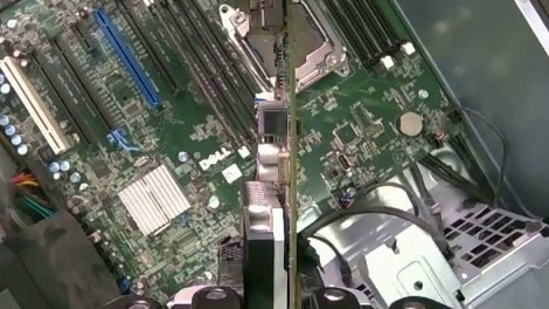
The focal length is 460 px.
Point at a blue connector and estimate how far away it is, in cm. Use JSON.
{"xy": [150, 94], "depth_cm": 36.7}
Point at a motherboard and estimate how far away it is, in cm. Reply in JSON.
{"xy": [126, 74], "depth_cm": 37.3}
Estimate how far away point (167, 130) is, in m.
0.37
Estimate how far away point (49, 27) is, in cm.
37.2
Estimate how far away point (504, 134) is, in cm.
33.8
